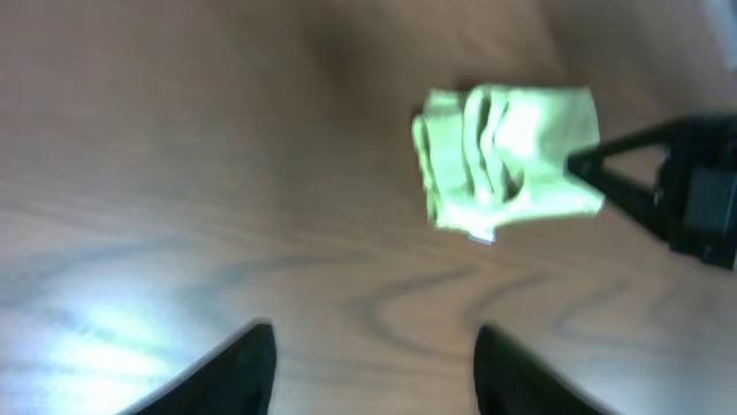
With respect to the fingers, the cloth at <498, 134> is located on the right.
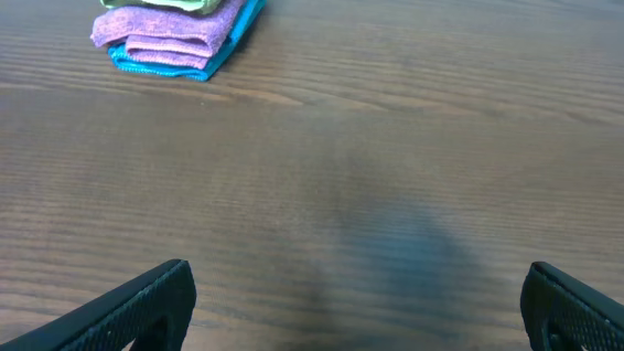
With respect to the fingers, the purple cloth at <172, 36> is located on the left.
